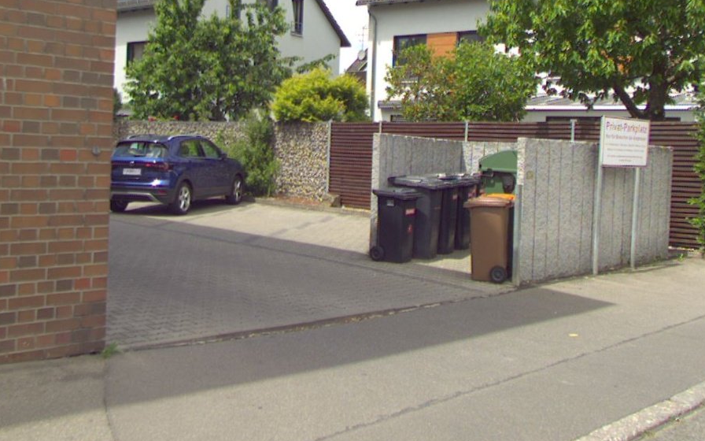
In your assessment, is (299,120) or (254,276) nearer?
(254,276)

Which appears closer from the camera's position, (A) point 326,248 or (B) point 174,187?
(A) point 326,248

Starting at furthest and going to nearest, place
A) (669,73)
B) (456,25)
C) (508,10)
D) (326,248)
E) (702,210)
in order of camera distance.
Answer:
(456,25)
(508,10)
(669,73)
(702,210)
(326,248)

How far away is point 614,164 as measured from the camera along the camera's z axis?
10447 mm

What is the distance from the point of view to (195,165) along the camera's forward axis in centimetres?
1584

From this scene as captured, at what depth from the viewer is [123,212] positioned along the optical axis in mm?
15320

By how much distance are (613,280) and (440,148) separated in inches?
160

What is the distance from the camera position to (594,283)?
9.20 meters

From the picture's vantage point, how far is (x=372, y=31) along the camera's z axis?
29.4 meters

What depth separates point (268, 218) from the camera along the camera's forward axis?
48.3ft

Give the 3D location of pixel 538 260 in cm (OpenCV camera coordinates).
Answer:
(209, 42, 931)

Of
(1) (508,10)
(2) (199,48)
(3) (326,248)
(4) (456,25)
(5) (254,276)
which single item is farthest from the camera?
(4) (456,25)

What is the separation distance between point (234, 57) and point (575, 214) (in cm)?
1663

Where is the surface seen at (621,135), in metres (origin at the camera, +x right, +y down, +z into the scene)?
(3.32, -1.03, 10.12)

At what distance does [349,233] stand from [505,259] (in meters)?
4.21

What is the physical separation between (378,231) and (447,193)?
1.19 m

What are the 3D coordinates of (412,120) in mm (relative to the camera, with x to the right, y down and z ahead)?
(1180, -1959, 15835)

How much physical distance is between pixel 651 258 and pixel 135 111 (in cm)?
1973

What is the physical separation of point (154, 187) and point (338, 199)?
13.6ft

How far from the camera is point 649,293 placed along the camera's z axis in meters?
8.87

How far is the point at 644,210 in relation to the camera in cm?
1112

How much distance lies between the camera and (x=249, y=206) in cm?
1718

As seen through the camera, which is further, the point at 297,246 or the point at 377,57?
the point at 377,57
